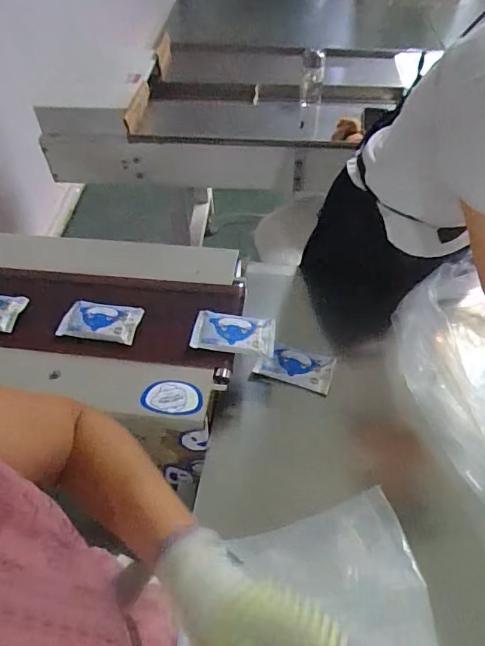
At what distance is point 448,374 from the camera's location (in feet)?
2.624

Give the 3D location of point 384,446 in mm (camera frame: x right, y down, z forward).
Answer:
(364, 317, 1212)

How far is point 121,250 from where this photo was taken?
96.2 centimetres

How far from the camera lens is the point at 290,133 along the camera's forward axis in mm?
1356

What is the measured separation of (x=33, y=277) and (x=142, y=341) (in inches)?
11.31

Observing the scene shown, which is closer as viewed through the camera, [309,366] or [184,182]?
[309,366]

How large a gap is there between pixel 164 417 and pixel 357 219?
1.645 feet

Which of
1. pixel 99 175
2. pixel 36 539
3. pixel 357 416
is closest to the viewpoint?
pixel 36 539

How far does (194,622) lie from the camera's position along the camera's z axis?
284mm

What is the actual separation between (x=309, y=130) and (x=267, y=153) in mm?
152

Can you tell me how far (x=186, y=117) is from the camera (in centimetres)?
139.0

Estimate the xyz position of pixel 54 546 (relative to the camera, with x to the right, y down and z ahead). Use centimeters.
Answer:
(-11.8, 14.1, 29.8)

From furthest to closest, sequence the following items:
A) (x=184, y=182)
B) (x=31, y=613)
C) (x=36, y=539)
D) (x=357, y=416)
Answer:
(x=184, y=182) > (x=357, y=416) > (x=36, y=539) > (x=31, y=613)

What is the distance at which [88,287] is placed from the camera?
91.0 cm

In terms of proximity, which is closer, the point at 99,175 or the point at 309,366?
the point at 309,366

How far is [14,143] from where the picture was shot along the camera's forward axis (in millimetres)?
1299

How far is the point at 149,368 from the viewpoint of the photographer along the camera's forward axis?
809 millimetres

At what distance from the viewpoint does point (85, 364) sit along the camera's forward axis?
0.805 metres

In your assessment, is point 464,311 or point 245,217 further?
point 245,217

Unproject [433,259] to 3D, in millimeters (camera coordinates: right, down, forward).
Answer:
(365, -122, 905)

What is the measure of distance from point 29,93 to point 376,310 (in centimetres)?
105.0

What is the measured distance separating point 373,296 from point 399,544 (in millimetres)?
506

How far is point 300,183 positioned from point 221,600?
4.270ft
